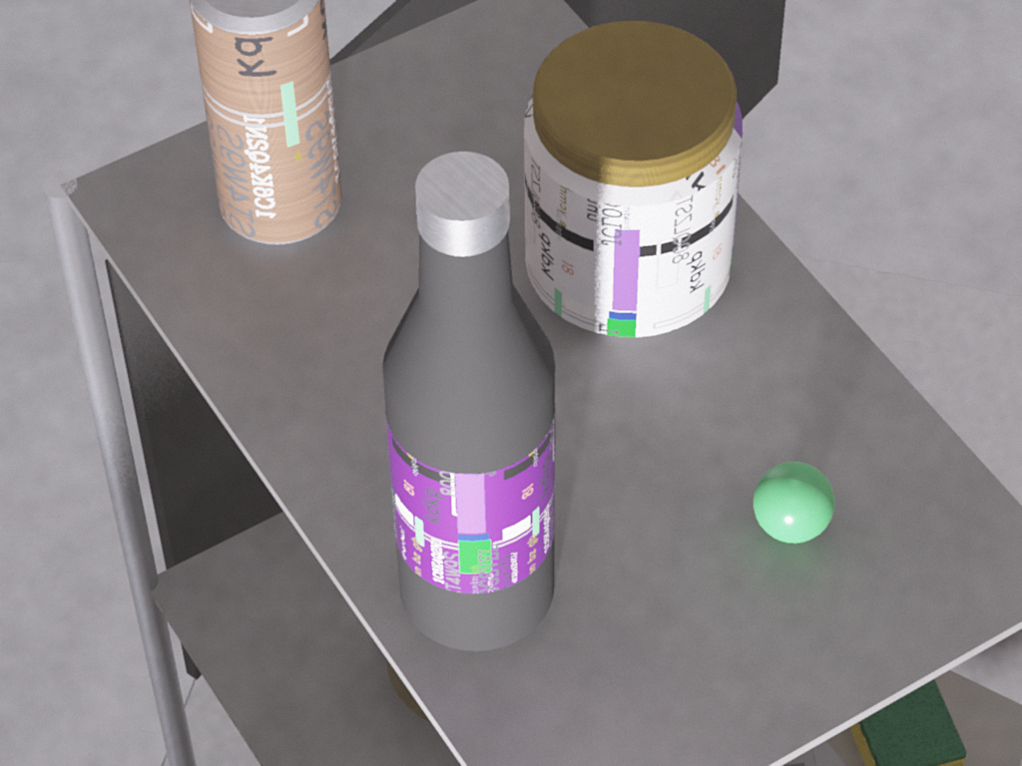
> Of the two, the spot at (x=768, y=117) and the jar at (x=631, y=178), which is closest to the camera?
jar at (x=631, y=178)
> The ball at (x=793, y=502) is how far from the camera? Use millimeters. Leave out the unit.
1041
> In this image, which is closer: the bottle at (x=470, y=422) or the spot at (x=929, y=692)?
bottle at (x=470, y=422)
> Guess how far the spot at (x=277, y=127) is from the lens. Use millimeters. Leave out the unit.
1100
